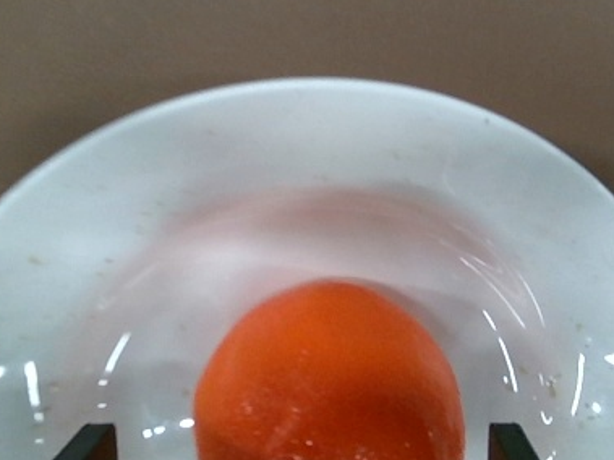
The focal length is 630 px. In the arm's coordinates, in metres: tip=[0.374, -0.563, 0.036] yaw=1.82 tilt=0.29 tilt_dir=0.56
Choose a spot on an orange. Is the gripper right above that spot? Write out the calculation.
Orange: pixel (329, 420)
Where the gripper would land: (304, 437)
Error right in the image: about 0.005 m
Error up in the image: about 0.017 m
Image right, in the arm's axes = (cos(yaw), sin(yaw)) = (cos(1.82), sin(1.82)) = (-0.247, 0.969)
Image up, in the arm's axes = (-sin(yaw), cos(yaw)) = (-0.969, -0.247)
Move = error right * image right + error up * image up = 0.005 * (-0.247, 0.969) + 0.017 * (-0.969, -0.247) = (-0.018, 0.001) m
New position = tip + move = (0.374, -0.563) + (-0.018, 0.001) = (0.356, -0.562) m
Length of the move = sqrt((-0.018)^2 + 0.001^2) = 0.018 m
Lined up (within 0.02 m)? 0.018 < 0.02, so yes
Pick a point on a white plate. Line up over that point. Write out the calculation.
White plate: pixel (81, 306)
Where the gripper would land: (304, 437)
Error right in the image: about -0.062 m
Error up in the image: about 0.025 m
Image right, in the arm's axes = (cos(yaw), sin(yaw)) = (cos(1.82), sin(1.82)) = (-0.247, 0.969)
Image up, in the arm's axes = (-sin(yaw), cos(yaw)) = (-0.969, -0.247)
Move = error right * image right + error up * image up = -0.062 * (-0.247, 0.969) + 0.025 * (-0.969, -0.247) = (-0.009, -0.066) m
New position = tip + move = (0.374, -0.563) + (-0.009, -0.066) = (0.365, -0.629) m
Length of the move = sqrt((-0.009)^2 + (-0.066)^2) = 0.067 m
Lined up to begin with (within 0.02 m)? 0.067 >= 0.02, so no
